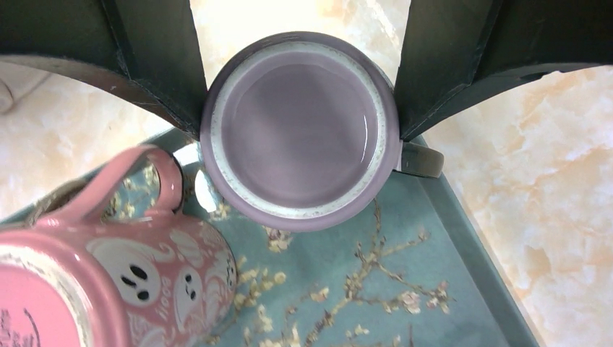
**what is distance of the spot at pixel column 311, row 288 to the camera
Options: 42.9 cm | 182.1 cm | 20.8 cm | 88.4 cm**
20.8 cm

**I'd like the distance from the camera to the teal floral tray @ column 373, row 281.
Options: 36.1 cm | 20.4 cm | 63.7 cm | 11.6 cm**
20.4 cm

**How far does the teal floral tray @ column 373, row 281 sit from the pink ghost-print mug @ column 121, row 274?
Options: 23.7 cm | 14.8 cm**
14.8 cm

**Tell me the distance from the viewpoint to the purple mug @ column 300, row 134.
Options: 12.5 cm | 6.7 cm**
12.5 cm

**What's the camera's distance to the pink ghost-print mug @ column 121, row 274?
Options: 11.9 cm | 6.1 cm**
11.9 cm

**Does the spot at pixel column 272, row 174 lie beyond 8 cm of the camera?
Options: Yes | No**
Yes

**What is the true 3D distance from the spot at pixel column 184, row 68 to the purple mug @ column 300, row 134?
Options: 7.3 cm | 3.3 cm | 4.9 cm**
4.9 cm

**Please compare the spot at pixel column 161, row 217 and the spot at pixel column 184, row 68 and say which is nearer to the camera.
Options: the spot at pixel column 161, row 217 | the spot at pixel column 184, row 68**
the spot at pixel column 184, row 68

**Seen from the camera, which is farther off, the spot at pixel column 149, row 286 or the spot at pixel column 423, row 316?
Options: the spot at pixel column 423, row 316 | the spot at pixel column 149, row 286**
the spot at pixel column 423, row 316

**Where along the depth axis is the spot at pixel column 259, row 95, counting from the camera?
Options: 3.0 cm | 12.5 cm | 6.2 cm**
12.5 cm

